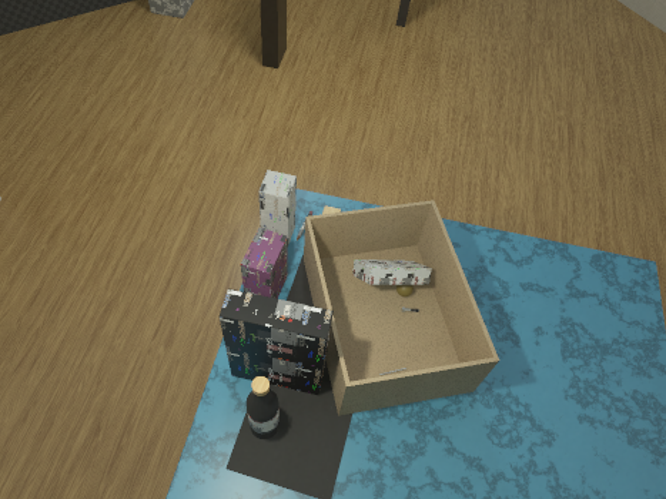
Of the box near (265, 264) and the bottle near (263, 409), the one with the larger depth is the box.
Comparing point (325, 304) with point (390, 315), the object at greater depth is point (390, 315).
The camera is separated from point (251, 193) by 2.5 meters.
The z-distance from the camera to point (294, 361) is 1.0 meters.
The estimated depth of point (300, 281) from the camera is 1.3 meters.
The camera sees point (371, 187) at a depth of 2.6 meters.
